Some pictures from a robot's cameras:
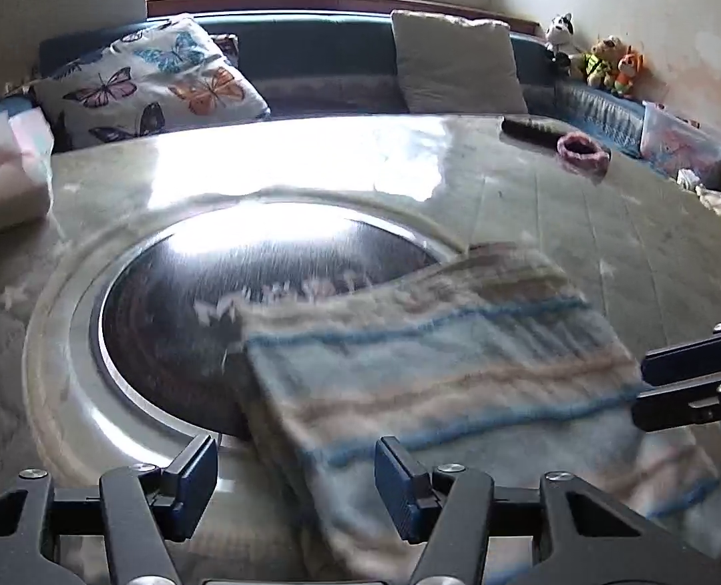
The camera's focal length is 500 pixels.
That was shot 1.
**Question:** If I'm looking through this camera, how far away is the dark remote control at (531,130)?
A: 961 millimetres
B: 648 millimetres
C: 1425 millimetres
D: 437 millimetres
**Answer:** B: 648 millimetres

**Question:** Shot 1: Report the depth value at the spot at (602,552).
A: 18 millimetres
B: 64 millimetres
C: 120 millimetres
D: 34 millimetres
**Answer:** B: 64 millimetres

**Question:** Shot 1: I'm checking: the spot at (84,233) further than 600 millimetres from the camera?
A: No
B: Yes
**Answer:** A: No

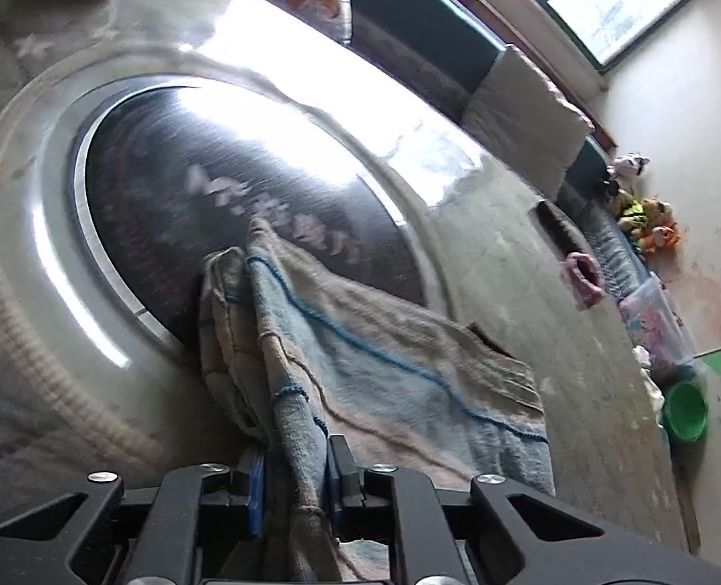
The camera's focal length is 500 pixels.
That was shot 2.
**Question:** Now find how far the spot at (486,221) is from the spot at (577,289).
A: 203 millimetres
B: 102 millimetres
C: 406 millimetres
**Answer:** A: 203 millimetres

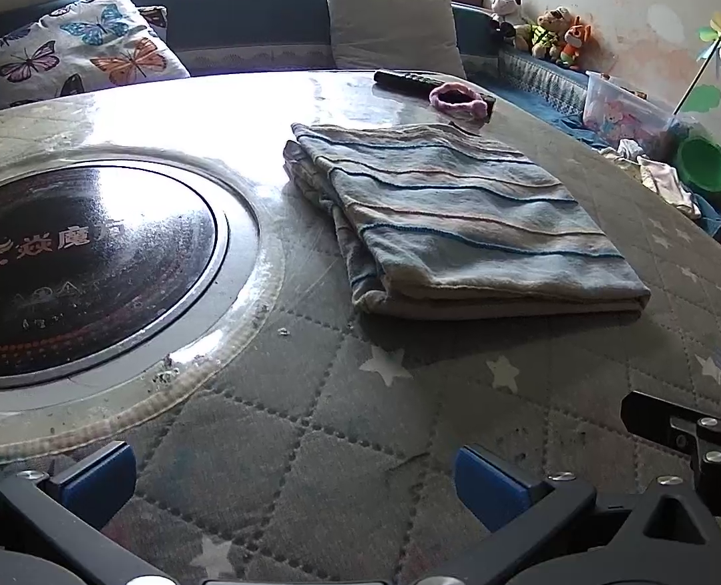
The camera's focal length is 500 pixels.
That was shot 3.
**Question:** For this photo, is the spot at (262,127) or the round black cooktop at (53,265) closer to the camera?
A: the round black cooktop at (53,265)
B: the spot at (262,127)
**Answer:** A: the round black cooktop at (53,265)

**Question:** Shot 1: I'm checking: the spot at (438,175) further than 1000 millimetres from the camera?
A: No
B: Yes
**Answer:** A: No

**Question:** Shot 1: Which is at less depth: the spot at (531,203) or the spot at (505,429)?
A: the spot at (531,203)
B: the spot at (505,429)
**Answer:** B: the spot at (505,429)

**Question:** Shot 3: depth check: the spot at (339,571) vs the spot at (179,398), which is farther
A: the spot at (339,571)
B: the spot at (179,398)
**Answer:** B: the spot at (179,398)

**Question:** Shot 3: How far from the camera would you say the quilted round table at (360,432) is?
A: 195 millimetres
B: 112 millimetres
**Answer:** A: 195 millimetres

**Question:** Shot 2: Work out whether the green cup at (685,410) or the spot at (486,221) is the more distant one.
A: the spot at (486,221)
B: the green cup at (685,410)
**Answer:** B: the green cup at (685,410)

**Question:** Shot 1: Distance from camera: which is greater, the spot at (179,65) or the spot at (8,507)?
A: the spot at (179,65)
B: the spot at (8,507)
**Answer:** A: the spot at (179,65)

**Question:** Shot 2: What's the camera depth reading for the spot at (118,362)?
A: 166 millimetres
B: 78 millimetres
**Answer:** A: 166 millimetres

